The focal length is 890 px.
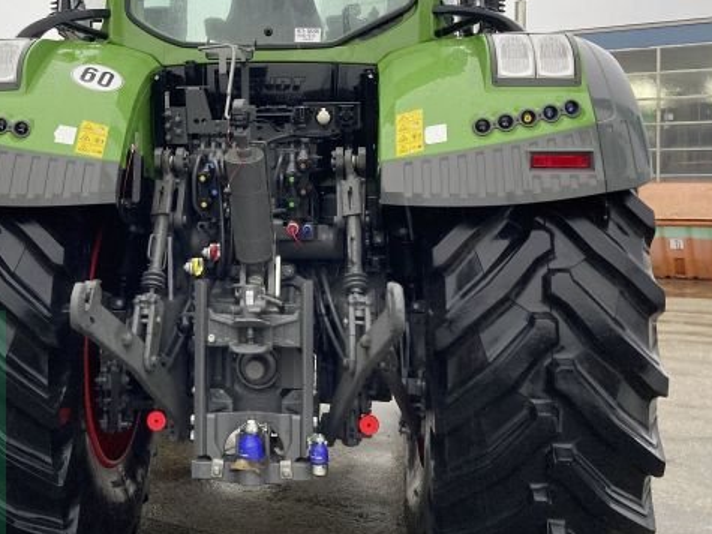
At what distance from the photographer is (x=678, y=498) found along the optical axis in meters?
4.34

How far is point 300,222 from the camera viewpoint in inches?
116

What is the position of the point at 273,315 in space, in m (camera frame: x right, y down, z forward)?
(-0.24, 0.14, 2.56)

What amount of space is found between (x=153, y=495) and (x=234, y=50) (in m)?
2.30

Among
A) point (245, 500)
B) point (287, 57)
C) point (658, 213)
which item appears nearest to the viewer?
point (287, 57)

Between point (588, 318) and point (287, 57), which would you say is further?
point (287, 57)

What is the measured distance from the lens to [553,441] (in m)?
2.51

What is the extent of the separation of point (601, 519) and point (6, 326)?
5.75 feet

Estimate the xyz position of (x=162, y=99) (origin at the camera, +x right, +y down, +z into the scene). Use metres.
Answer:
(-0.68, -0.59, 3.07)

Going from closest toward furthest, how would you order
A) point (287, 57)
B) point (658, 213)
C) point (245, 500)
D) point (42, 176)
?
point (42, 176), point (287, 57), point (245, 500), point (658, 213)

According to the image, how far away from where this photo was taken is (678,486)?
178 inches

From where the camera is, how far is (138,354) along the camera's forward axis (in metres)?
2.47

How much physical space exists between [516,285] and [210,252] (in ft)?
3.05

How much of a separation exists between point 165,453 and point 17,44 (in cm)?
264

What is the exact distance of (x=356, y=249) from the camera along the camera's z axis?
106 inches

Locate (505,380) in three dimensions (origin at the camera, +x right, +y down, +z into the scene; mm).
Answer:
(403, 305, 2492)

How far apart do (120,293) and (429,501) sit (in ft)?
4.03

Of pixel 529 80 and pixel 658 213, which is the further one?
pixel 658 213

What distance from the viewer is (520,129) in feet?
8.24

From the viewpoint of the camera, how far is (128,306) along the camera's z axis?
3.04 metres

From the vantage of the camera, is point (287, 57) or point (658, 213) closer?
point (287, 57)

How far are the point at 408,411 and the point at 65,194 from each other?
127 centimetres

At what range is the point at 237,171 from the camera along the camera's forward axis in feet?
8.27
